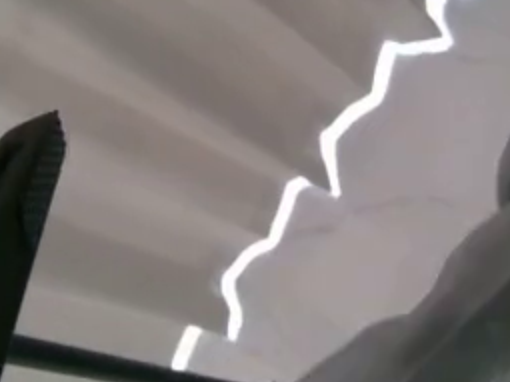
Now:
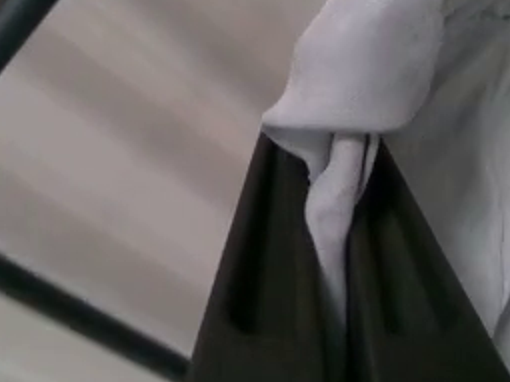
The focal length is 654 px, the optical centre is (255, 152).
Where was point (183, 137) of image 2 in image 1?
[12, 71]
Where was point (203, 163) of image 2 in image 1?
[37, 95]
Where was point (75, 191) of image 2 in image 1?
out of view
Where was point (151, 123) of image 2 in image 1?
out of view
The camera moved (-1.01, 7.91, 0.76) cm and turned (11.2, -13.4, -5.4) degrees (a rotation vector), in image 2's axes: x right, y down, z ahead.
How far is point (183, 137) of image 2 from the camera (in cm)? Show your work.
In image 1: (12, 71)
Lens distortion: small
With the camera's turn undone = (12, 71) rotated by (-11.2, 13.4, 5.4) degrees = (178, 186)
Disparity in y = 186 - 137 = 49 px
Pixels from centre = 186 - 152 = 34 px
Depth = (focal length · move down - pixels from centre · move ahead) / disparity = (654 · 7.91 - 34 · 0.76) / 49 = (5173.14 - 25.84) / 49 = 5147.3 / 49 = 105.0 cm
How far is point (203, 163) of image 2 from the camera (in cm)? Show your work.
In image 1: (37, 95)
Lens distortion: small
With the camera's turn undone = (37, 95) rotated by (-11.2, 13.4, 5.4) degrees = (198, 211)
Disparity in y = 211 - 163 = 48 px
Pixels from centre = 211 - 152 = 59 px
Depth = (focal length · move down - pixels from centre · move ahead) / disparity = (654 · 7.91 - 59 · 0.76) / 48 = (5173.14 - 44.84) / 48 = 5128.3 / 48 = 106.8 cm
